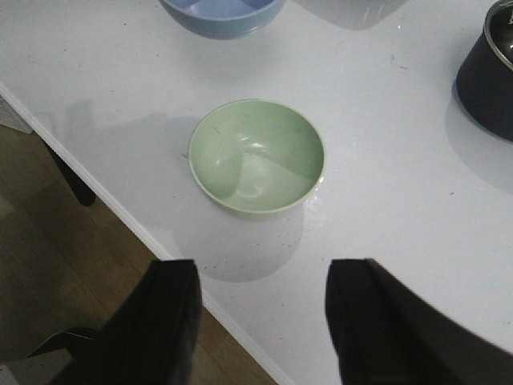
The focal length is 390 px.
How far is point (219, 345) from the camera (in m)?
1.04
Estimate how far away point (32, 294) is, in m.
1.07
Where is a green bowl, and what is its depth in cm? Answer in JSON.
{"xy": [257, 152], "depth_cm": 42.6}
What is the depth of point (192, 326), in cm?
10.2
